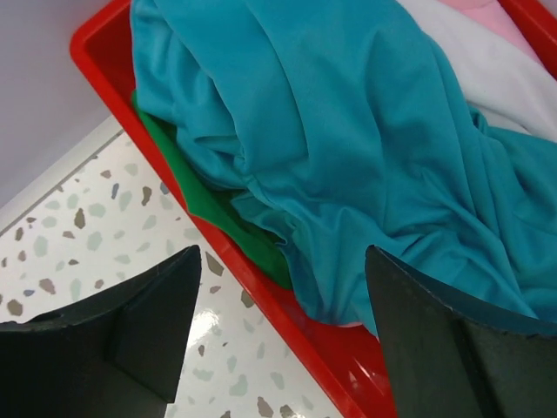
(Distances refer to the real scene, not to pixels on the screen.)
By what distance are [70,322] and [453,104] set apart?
0.225 m

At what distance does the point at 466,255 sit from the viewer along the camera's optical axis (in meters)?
0.222

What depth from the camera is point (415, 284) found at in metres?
0.098

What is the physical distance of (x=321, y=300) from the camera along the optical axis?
0.272 metres

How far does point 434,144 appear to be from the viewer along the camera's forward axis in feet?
0.717

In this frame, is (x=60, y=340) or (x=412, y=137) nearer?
(x=60, y=340)

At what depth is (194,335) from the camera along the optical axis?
32.3cm

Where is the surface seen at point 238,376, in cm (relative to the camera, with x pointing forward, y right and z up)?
(31.6, -4.4, -15.0)

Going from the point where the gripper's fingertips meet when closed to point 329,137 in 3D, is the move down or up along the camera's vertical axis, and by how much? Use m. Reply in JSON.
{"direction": "up", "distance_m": 0.065}

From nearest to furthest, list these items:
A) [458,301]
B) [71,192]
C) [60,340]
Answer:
1. [60,340]
2. [458,301]
3. [71,192]

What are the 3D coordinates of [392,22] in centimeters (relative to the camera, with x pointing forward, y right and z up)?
(19.4, 6.1, 11.0)

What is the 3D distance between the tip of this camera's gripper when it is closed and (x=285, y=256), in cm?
13.3

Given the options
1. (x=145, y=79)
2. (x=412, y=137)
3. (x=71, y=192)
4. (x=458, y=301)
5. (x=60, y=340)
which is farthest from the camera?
(x=71, y=192)

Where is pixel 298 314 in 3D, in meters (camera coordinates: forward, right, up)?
(0.263, 0.010, -0.077)

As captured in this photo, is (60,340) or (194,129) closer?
(60,340)

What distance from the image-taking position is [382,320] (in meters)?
0.124

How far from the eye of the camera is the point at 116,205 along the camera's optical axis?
13.41 inches

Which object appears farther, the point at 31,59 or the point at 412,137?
the point at 31,59

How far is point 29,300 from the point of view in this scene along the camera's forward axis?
34.0 centimetres

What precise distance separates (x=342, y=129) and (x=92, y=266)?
11.05 inches

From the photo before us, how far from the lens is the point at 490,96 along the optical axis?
23.5 centimetres

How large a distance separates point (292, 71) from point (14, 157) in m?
0.301

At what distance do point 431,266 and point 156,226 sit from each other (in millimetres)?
249

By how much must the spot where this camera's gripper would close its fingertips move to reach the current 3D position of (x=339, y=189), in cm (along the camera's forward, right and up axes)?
(8.5, 3.8, 3.5)

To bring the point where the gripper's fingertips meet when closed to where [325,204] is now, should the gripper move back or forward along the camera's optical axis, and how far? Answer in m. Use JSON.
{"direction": "forward", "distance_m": 0.089}

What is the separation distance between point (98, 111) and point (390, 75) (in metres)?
0.292

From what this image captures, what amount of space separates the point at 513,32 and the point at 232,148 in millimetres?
222
